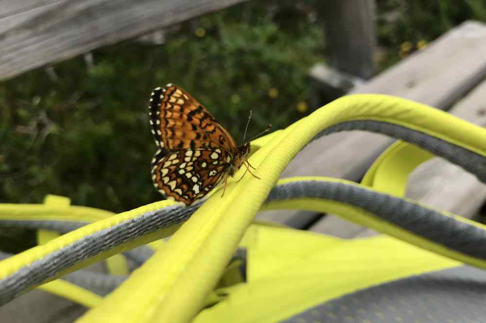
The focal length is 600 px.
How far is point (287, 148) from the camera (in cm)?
9.5
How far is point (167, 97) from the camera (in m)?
0.116
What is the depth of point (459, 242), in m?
0.112
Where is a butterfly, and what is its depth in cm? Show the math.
Pixel: (190, 147)
Edge pixels: (160, 87), (223, 193)
Size in the image = sqrt((223 - 160)^2 + (193 - 87)^2) = 123 px
Real size: about 2.4 cm
Distance = focal length * real size / size in the image = 600 * 2.4 / 123 = 11.7 cm
